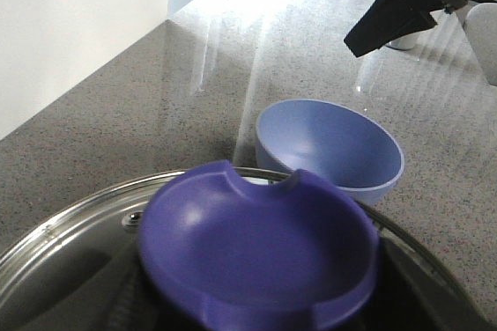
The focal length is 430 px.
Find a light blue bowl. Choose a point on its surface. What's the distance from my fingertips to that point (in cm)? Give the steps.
Where the fingertips would meet: at (264, 265), depth ≈ 11.6 cm
Light blue bowl: at (322, 137), depth ≈ 49.6 cm
Forward = object depth - fingertip depth = 49.6 - 11.6 = 38.0 cm
Right of the fingertips ≈ 6.6 cm
Down from the fingertips ≈ -3.8 cm
Distance = √(forward² + right² + down²) = √(38.0² + 6.6² + (-3.8)²) = 38.8 cm
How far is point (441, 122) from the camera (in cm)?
66.4
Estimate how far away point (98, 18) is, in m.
0.532
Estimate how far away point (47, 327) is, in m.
0.070
